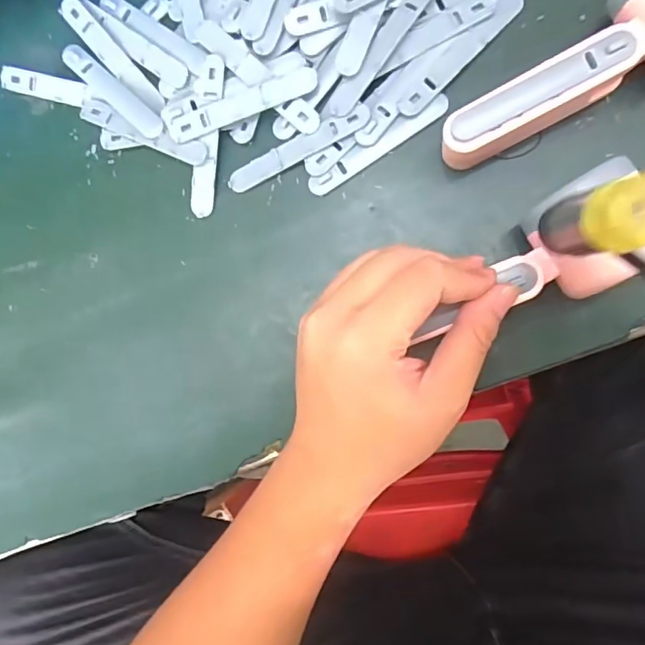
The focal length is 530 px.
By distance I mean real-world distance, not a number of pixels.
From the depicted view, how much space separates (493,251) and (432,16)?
14.2 centimetres

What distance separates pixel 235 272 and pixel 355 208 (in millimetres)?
86

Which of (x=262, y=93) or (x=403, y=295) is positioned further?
(x=262, y=93)

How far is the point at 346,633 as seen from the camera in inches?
16.21

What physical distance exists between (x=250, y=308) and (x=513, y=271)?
6.27 inches

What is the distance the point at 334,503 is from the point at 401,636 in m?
0.209

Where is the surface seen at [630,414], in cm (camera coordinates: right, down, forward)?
(22.8, 6.8, 38.9)

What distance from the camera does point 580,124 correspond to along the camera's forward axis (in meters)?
0.305

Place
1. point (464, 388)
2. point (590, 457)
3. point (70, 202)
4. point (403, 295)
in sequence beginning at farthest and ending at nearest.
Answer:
point (590, 457)
point (70, 202)
point (464, 388)
point (403, 295)

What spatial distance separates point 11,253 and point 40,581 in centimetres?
26.0

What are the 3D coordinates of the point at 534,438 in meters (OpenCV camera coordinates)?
(0.175, 0.096, 0.435)

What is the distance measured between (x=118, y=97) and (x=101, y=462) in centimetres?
24.1

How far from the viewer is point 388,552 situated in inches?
19.84

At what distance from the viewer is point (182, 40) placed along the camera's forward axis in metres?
0.335

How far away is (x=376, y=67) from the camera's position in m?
0.311

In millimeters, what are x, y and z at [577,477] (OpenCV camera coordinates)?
(194, 118, 399)

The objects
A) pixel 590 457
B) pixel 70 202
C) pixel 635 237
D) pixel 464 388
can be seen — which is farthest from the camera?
pixel 590 457

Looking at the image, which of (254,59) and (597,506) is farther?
(597,506)

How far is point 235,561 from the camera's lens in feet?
0.888

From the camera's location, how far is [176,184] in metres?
0.342

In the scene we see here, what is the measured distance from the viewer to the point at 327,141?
1.052ft

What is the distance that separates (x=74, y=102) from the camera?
35.2cm

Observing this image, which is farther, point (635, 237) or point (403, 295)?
point (403, 295)
